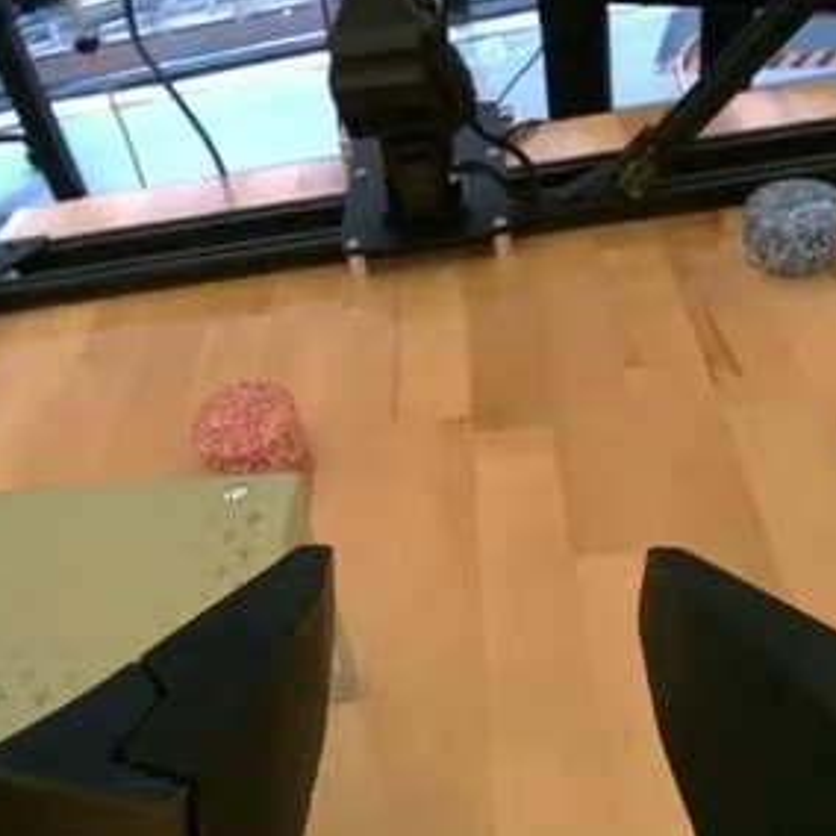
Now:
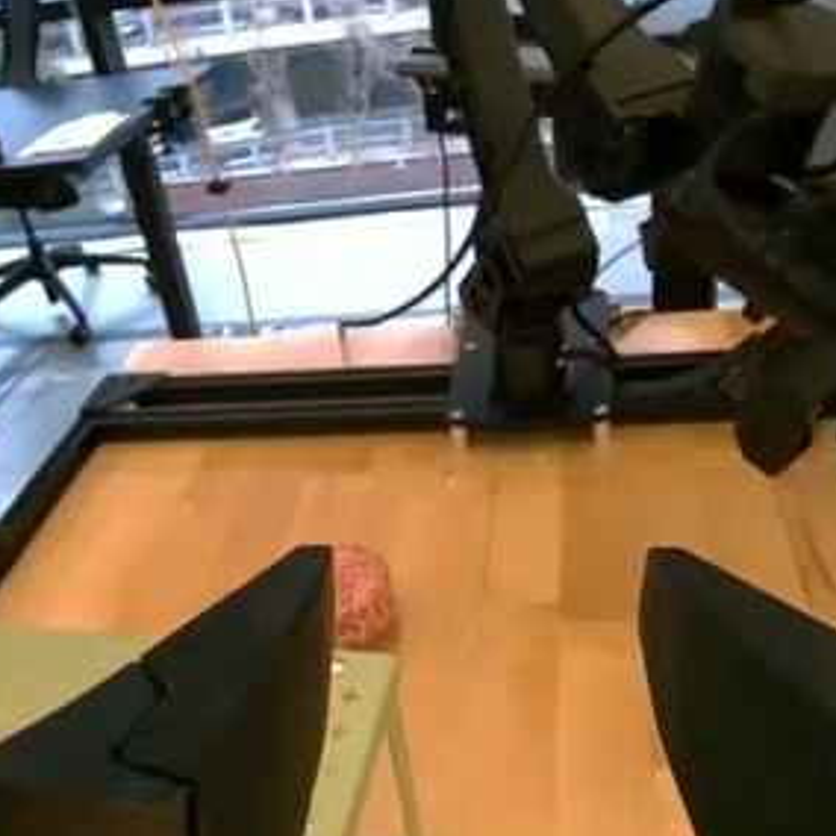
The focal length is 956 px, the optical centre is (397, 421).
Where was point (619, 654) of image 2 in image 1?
[536, 460]
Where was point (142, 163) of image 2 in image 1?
[0, 24]
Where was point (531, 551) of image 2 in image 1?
[440, 371]
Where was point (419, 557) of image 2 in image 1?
[328, 390]
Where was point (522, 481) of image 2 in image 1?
[425, 302]
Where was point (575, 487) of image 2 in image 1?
[479, 301]
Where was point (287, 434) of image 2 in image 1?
[180, 284]
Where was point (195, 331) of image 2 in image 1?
[79, 197]
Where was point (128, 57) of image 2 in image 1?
out of view
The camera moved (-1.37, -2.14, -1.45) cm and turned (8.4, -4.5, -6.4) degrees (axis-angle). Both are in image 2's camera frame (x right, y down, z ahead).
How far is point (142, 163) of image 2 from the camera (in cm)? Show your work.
Same point in image 1: (0, 24)
Lens distortion: small
Corrected for the turn = (0, 24) rotated by (-8.4, 4.5, 6.4) degrees = (138, 154)
Parallax in y = 154 - 163 = -9 px, too small to triangulate
Depth ~ 227.5 cm
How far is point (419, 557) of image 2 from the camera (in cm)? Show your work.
Same point in image 1: (328, 390)
Lens distortion: small
Corrected for the turn = (328, 390) rotated by (-8.4, 4.5, 6.4) degrees = (399, 527)
Parallax in y = 527 - 557 = -30 px
Pixels from centre = 527 - 421 = 106 px
Depth = (focal length * move down - pixels from centre * move ahead) / parallax = (956 * (-2.14) - 106 * (-1.45)) / (-30) = (-2045.84 - (-153.7)) / (-30) = -1892.14 / (-30) = 63.1 cm
